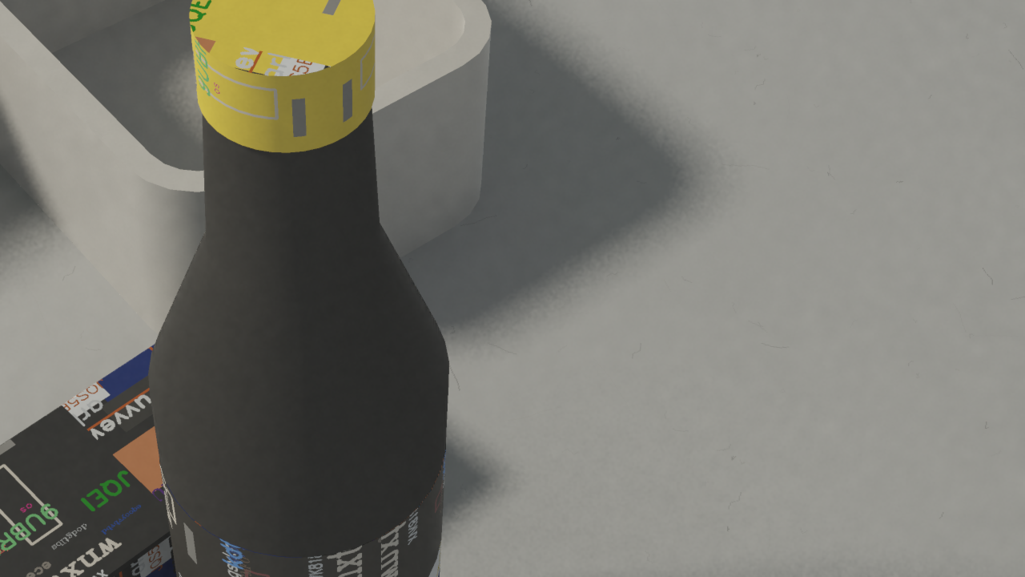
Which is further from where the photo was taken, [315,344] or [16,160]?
[16,160]

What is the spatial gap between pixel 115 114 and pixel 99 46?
0.034 meters

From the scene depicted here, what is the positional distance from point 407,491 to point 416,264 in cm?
21.1

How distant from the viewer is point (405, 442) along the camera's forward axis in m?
0.357

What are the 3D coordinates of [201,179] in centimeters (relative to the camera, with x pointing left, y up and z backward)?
(8.4, 2.9, -49.8)

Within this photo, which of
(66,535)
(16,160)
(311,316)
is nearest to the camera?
(311,316)

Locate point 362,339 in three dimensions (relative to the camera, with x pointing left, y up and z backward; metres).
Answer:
(0.028, -0.009, -0.340)

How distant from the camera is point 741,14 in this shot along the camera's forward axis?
2.165 ft

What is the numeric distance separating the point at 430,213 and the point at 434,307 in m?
0.030

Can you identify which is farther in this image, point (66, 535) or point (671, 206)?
point (671, 206)

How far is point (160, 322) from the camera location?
544 millimetres

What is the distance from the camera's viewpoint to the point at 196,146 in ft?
1.961

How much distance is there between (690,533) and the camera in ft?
1.689

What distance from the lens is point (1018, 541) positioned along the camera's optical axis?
51.9 centimetres

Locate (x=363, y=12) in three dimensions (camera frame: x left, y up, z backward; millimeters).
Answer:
(24, 45, -301)

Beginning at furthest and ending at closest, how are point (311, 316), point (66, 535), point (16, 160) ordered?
point (16, 160), point (66, 535), point (311, 316)

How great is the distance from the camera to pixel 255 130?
0.985 feet

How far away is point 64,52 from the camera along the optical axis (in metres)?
0.623

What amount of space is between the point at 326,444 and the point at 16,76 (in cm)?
23.7

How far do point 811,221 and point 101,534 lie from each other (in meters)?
0.255

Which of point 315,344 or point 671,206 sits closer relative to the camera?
point 315,344

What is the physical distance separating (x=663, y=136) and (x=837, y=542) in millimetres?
163

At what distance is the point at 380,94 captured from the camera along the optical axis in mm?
524
